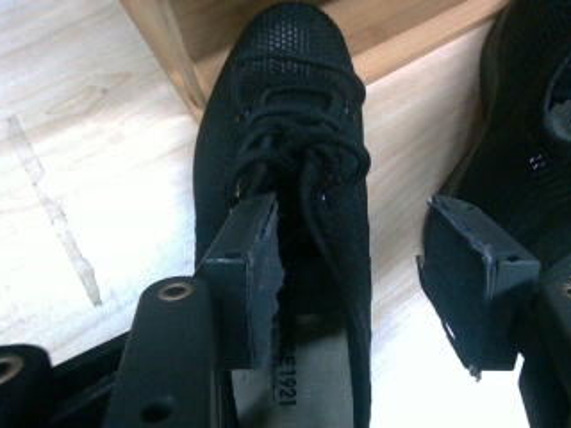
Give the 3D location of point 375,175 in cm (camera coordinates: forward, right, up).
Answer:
(25.4, 6.0, 2.6)

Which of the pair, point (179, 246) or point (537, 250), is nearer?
point (537, 250)

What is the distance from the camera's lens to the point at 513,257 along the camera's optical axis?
0.242 ft

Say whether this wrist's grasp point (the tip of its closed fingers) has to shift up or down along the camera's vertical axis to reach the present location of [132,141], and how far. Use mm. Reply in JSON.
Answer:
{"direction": "up", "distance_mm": 56}

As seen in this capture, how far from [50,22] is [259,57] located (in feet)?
0.702

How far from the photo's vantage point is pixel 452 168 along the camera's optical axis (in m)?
0.254

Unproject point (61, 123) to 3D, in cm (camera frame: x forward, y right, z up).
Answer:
(27.5, -15.1, 6.1)

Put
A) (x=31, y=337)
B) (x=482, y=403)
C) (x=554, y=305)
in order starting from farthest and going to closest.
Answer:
(x=31, y=337) > (x=482, y=403) > (x=554, y=305)

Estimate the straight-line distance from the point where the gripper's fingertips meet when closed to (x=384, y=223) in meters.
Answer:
0.138

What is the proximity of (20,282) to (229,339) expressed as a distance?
21.4cm

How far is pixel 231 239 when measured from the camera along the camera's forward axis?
85mm

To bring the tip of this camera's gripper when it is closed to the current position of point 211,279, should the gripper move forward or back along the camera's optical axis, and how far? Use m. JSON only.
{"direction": "back", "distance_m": 0.034}

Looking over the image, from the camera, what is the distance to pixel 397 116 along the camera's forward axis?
27.0cm

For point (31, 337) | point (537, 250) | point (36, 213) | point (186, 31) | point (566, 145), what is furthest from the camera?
point (186, 31)

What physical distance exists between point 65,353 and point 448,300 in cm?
21.6

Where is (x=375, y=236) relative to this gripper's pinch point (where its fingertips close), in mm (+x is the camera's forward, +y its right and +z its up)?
(127, 38, -6)

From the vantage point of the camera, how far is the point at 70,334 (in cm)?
22.7

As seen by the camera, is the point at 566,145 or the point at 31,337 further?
the point at 31,337

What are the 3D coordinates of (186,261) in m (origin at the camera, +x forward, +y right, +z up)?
(0.239, -0.059, -0.028)

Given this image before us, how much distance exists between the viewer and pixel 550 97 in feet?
0.550

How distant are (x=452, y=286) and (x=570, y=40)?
0.157 m

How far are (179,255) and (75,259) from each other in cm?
6.1

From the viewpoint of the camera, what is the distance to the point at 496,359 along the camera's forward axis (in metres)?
0.077

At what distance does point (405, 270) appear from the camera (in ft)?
0.761

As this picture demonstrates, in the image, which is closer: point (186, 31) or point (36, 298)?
point (36, 298)

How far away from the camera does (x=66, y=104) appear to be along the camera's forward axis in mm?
280

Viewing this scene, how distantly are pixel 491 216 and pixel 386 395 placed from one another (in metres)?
0.112
